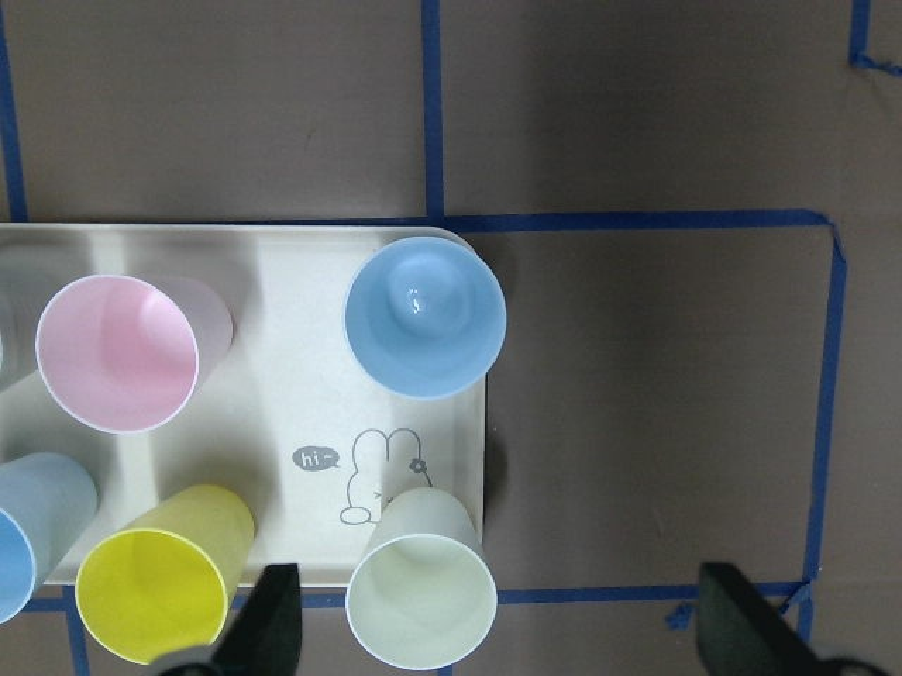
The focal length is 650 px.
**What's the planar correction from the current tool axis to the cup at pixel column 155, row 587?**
0.183 m left and 0.105 m down.

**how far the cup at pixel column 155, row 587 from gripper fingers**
0.288 m.

